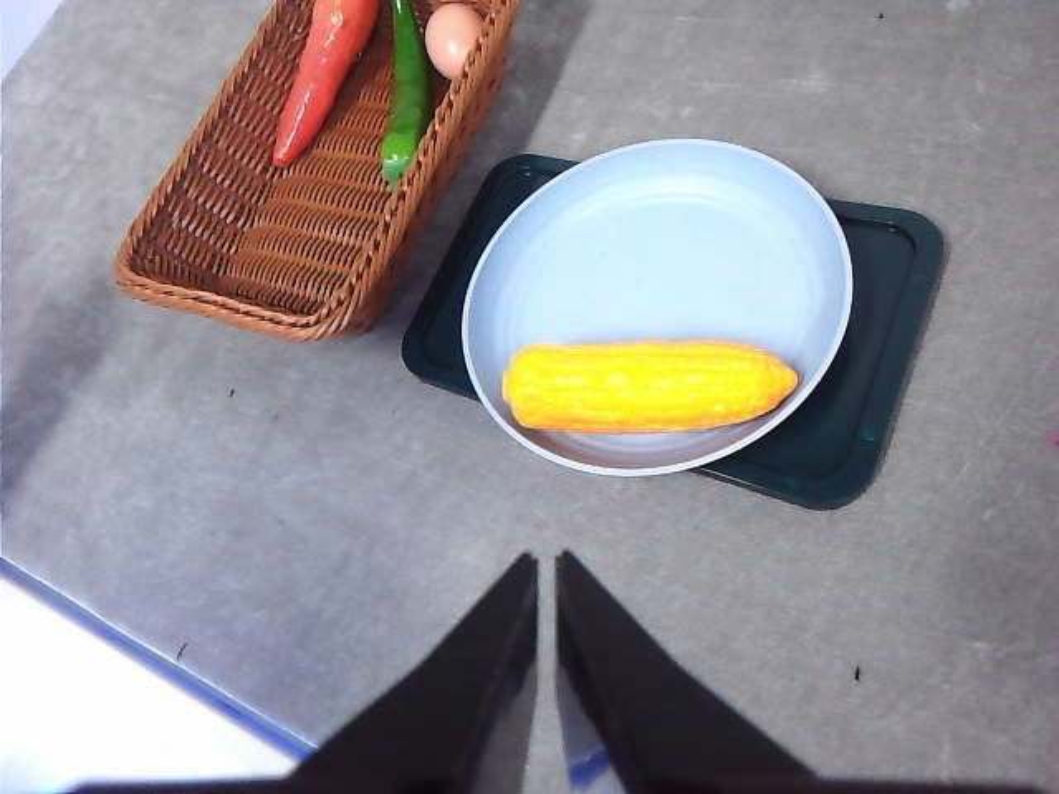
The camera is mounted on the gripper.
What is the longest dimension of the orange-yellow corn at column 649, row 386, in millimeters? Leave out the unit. 136
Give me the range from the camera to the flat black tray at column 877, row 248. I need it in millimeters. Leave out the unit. 381
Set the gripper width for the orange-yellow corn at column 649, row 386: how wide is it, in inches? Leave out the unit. 1.7
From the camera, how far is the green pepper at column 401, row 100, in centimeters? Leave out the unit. 48.5
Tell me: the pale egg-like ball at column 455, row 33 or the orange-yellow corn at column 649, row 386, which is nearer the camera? orange-yellow corn
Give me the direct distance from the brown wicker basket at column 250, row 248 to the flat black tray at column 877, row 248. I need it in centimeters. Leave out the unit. 39.7
